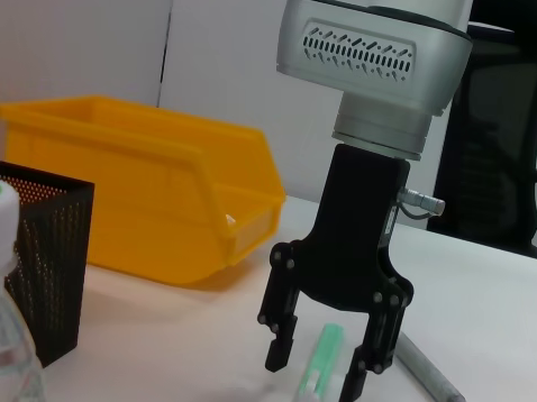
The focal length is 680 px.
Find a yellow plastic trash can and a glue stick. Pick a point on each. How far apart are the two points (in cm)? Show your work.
Yellow plastic trash can: pixel (151, 188), depth ≈ 54.3 cm
Glue stick: pixel (318, 365), depth ≈ 45.2 cm
Offset in the image plane ≈ 17.5 cm
Depth offset = 54.3 - 45.2 = 9.1 cm
Total distance = sqrt(offset in the image plane^2 + depth offset^2) = sqrt(17.5^2 + 9.1^2) = 19.7 cm
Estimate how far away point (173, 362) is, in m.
0.449
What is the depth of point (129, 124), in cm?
67.4
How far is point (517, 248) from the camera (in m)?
1.873
